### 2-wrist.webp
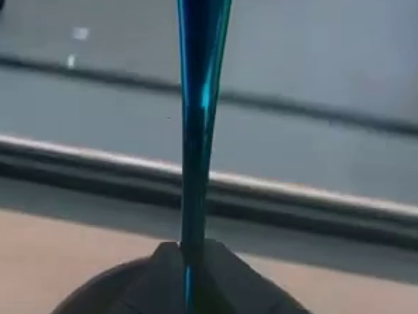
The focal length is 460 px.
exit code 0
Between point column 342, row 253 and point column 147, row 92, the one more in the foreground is point column 342, row 253.
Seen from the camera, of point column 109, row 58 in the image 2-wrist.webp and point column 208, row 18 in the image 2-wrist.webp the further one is point column 109, row 58 in the image 2-wrist.webp.
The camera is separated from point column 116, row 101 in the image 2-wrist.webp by 1.59 m.
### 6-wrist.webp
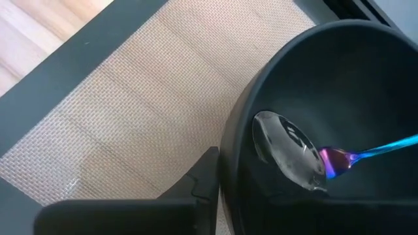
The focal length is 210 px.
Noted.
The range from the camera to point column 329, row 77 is 0.14 m.
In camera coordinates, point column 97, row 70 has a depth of 0.14 m.
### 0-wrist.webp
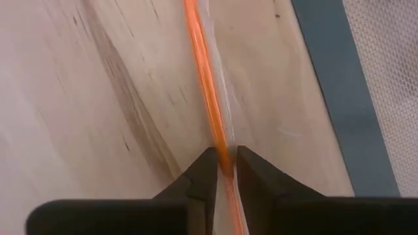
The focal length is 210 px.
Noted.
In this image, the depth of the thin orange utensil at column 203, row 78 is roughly 0.10 m.
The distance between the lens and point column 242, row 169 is 0.09 m.
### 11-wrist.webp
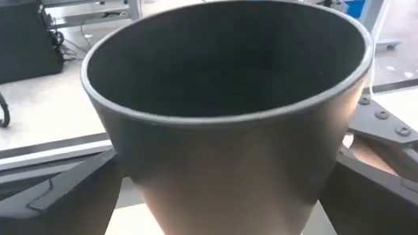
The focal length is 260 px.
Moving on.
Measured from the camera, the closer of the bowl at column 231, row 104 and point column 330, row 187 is point column 330, row 187.
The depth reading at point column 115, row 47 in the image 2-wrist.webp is 1.75 m.
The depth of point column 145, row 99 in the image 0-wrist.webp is 0.10 m.
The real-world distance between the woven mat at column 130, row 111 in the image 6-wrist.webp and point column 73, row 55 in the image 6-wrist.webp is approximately 0.05 m.
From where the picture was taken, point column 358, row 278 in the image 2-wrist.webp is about 0.33 m away.
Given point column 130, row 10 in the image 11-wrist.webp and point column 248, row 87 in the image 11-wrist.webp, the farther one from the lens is point column 130, row 10 in the image 11-wrist.webp.
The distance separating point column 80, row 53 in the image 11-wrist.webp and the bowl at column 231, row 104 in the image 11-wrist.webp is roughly 2.49 m.
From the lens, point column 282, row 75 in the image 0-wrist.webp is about 0.11 m away.
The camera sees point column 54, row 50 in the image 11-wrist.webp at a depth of 1.95 m.
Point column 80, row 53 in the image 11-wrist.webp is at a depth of 2.26 m.
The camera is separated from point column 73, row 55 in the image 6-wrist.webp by 0.14 m.
